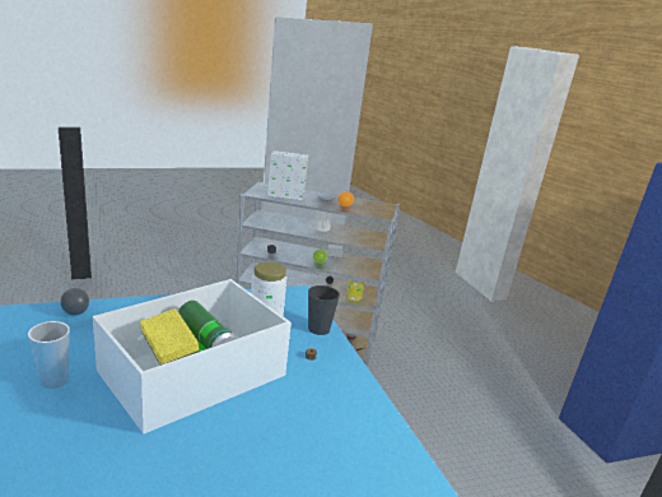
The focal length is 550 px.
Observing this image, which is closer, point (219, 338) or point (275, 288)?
point (219, 338)

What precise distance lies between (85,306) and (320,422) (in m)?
0.572

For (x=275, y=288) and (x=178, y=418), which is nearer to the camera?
(x=178, y=418)

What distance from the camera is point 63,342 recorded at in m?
0.901

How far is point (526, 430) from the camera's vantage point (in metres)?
2.496

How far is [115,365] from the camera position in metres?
0.904

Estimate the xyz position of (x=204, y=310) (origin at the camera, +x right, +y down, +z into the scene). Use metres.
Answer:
(-0.239, 0.117, 1.015)

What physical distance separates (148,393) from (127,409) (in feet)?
0.307

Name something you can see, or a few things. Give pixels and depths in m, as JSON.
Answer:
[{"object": "can", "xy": [204, 325], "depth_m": 0.977}, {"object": "sponge", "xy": [168, 337], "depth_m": 0.928}, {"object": "cup", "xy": [51, 352], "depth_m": 0.892}]

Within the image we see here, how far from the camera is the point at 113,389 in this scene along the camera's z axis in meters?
0.935

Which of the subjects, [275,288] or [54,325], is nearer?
[54,325]

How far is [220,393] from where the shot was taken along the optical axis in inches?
37.65

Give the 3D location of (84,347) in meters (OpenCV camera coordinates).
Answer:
(-0.494, 0.199, 1.053)

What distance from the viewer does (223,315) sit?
45.65 inches

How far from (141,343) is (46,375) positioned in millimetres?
184

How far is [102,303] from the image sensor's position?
1.210 meters

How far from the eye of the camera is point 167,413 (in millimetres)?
885

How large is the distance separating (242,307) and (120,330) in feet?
0.822
